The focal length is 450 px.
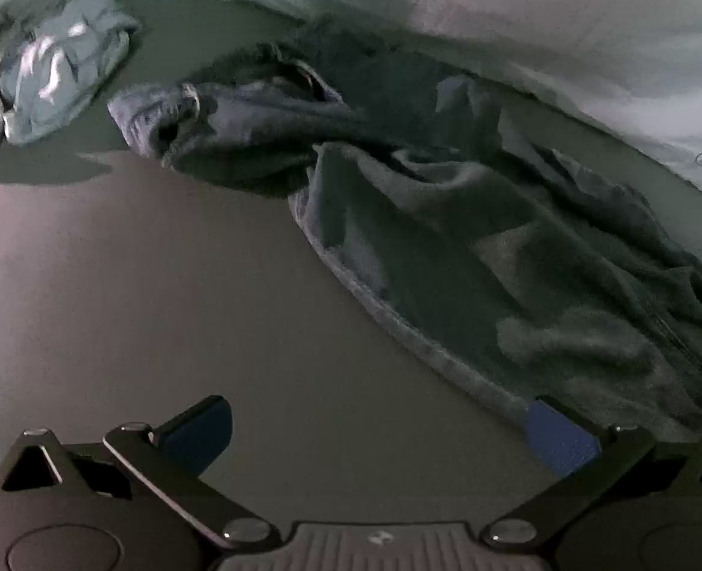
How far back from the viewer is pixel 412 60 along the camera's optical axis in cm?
52.5

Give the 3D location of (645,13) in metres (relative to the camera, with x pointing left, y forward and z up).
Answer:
(-0.351, 0.379, 0.335)

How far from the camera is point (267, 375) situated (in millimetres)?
294

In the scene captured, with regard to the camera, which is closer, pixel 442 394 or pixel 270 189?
pixel 442 394

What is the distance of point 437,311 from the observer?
1.069 ft

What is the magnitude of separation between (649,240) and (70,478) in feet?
1.652

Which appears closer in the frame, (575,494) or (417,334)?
(575,494)

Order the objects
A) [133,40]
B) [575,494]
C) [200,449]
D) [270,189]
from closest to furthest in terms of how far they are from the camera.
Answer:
[575,494] → [200,449] → [270,189] → [133,40]

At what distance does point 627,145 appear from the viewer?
52.8 centimetres

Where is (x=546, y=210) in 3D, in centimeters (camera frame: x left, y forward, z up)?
(-17.8, 37.7, 7.0)

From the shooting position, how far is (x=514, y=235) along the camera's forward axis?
0.366m

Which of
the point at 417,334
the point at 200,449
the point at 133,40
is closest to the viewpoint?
the point at 200,449

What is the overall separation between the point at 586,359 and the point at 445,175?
19.8 centimetres

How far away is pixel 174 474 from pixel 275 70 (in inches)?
17.86

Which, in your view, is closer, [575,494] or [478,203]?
[575,494]

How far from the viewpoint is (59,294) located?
297 mm

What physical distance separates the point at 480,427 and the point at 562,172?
28.8cm

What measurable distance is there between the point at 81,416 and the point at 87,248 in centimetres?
14.1

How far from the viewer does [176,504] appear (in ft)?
0.218

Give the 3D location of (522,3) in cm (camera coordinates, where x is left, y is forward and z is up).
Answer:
(-19.7, 42.4, 33.7)

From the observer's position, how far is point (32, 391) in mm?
255

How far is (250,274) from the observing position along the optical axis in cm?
33.2

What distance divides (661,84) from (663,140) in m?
0.095
